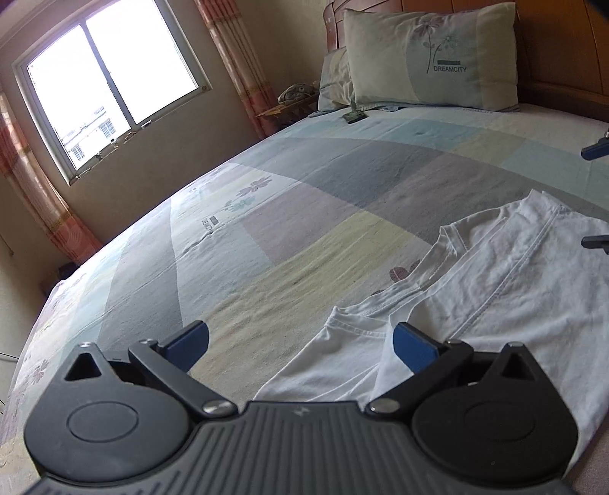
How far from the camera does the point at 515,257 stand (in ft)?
0.881

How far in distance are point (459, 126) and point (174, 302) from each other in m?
0.787

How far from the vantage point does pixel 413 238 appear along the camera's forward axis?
14.68 inches

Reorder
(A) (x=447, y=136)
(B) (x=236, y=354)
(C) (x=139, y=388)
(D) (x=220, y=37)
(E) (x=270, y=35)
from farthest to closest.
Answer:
1. (E) (x=270, y=35)
2. (D) (x=220, y=37)
3. (A) (x=447, y=136)
4. (B) (x=236, y=354)
5. (C) (x=139, y=388)

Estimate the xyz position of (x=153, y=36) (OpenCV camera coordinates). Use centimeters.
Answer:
(-124.3, -184.3, 159.1)

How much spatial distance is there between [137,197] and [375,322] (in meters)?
2.336

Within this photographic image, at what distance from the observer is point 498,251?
28.9 centimetres

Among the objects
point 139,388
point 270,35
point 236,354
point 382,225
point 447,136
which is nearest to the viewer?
point 139,388

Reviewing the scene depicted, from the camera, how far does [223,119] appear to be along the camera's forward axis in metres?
2.108

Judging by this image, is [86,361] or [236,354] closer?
[86,361]

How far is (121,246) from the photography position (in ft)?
3.323

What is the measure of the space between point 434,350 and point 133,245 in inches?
42.47

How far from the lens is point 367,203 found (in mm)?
489

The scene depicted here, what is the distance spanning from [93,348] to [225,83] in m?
2.469

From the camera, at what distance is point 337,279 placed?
1.247 feet

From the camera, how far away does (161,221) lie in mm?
989

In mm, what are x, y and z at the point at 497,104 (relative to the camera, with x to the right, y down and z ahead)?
(585, -456, 606)

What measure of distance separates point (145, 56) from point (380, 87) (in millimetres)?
2053

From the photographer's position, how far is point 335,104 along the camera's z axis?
131.0 cm

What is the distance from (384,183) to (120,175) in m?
2.225

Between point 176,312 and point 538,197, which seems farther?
point 176,312

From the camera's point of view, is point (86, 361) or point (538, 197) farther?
point (538, 197)

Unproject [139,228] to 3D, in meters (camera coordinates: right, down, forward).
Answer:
(-0.703, -0.121, 1.084)
